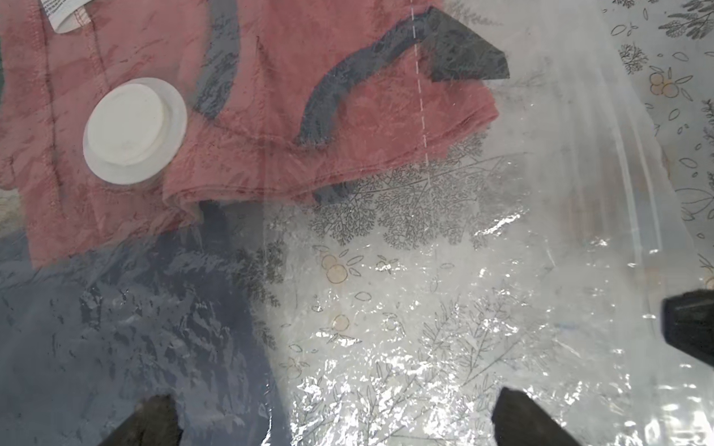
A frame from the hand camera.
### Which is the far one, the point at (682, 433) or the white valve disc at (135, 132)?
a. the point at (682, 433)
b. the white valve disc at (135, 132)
a

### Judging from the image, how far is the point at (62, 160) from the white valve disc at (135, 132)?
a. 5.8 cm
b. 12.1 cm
a

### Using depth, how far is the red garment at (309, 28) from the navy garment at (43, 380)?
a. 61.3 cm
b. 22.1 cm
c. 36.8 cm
b

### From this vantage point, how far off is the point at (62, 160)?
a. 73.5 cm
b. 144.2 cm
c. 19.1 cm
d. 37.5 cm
c

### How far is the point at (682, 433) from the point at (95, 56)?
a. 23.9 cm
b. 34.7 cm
b

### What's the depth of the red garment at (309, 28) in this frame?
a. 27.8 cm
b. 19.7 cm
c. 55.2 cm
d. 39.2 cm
b

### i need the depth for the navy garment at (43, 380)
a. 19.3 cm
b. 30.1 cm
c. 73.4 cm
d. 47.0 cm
a

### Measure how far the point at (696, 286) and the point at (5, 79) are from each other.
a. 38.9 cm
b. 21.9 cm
a

